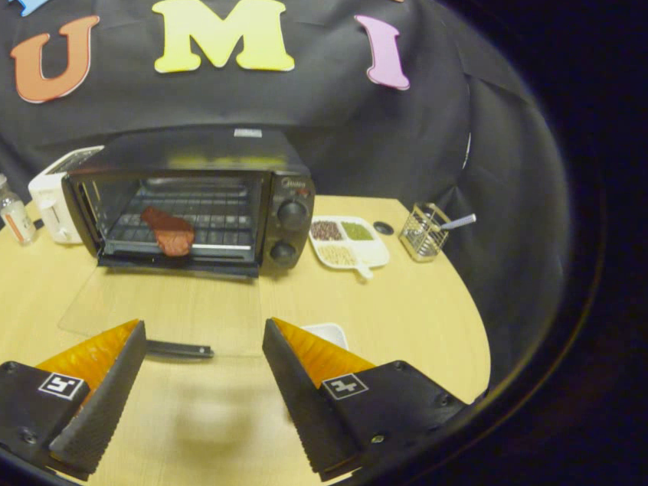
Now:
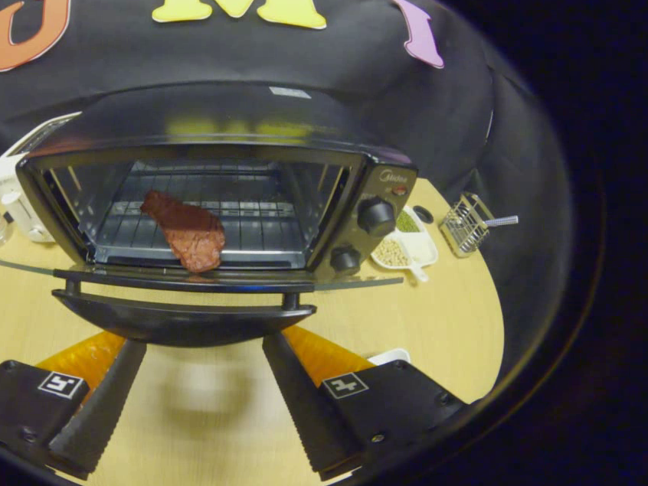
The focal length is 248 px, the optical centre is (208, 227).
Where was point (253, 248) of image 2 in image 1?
[216, 244]
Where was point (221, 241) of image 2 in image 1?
[191, 237]
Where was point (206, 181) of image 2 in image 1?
[190, 202]
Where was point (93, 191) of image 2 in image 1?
[108, 203]
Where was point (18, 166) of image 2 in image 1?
[63, 179]
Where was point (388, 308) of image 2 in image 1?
[333, 297]
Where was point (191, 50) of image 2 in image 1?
[184, 98]
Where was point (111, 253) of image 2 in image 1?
[116, 248]
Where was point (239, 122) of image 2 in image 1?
[196, 158]
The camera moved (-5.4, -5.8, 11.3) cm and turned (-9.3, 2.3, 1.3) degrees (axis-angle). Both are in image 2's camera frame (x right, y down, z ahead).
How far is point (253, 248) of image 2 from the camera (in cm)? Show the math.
In image 1: (216, 244)
Lens distortion: small
Without the rotation = (216, 244) rotated by (9.3, -2.3, -1.3) degrees = (206, 204)
Parallax in x = 206 - 253 = -47 px
Pixels from centre = 206 - 208 = -2 px
Depth = (focal length × move right - pixels from centre × move ahead) / parallax = (248 × (-5.4) - (-2) × 11.3) / (-47) = (-1339.2 - (-22.6)) / (-47) = -1316.6 / (-47) = 28.0 cm
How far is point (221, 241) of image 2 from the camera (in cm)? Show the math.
In image 1: (191, 237)
Lens distortion: small
Without the rotation = (191, 237) rotated by (9.3, -2.3, -1.3) degrees = (181, 197)
Parallax in y = 197 - 241 = -44 px
Pixels from centre = 197 - 227 = -30 px
Depth = (focal length × move down - pixels from centre × move ahead) / parallax = (248 × (-5.8) - (-30) × 11.3) / (-44) = (-1438.4 - (-339)) / (-44) = -1099.4 / (-44) = 25.0 cm
